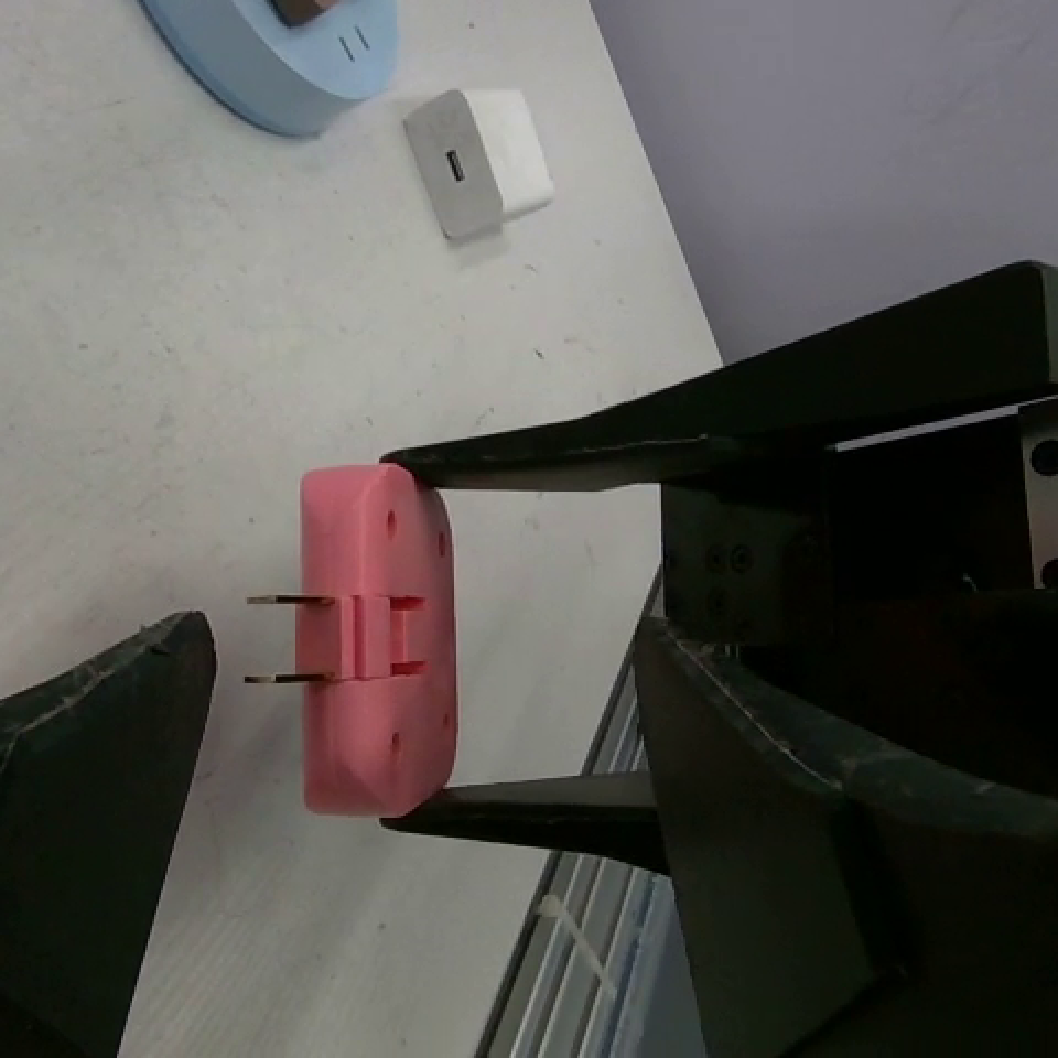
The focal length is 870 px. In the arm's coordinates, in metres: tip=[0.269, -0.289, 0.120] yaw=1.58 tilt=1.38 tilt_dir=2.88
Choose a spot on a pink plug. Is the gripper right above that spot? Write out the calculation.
Pink plug: pixel (375, 638)
Where the gripper would land: (383, 641)
Gap right in the image ≈ -0.002 m
Gap up in the image ≈ 0.000 m
Image right, in the arm's axes = (cos(yaw), sin(yaw)) = (cos(1.58), sin(1.58)) = (-0.009, 1.000)
Image up, in the arm's axes = (-sin(yaw), cos(yaw)) = (-1.000, -0.009)
Move = gap right · image right + gap up · image up = -0.002 · (-0.009, 1.000) + 0.000 · (-1.000, -0.009) = (0.000, -0.002) m
Target = tip + move = (0.269, -0.289) + (0.000, -0.002) = (0.269, -0.291) m
Length of the move = √(0.000² + (-0.002)²) = 0.002 m
Lined up (within 0.02 m)? 0.002 < 0.02, so yes
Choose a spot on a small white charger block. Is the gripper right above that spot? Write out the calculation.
Small white charger block: pixel (474, 142)
Where the gripper would land: (383, 641)
Gap right in the image ≈ 0.111 m
Gap up in the image ≈ 0.238 m
Image right, in the arm's axes = (cos(yaw), sin(yaw)) = (cos(1.58), sin(1.58)) = (-0.009, 1.000)
Image up, in the arm's axes = (-sin(yaw), cos(yaw)) = (-1.000, -0.009)
Move = gap right · image right + gap up · image up = 0.111 · (-0.009, 1.000) + 0.238 · (-1.000, -0.009) = (-0.239, 0.109) m
Target = tip + move = (0.269, -0.289) + (-0.239, 0.109) = (0.030, -0.180) m
Length of the move = √((-0.239)² + 0.109²) = 0.263 m
Lined up (within 0.02 m)? 0.263 ≥ 0.02, so no
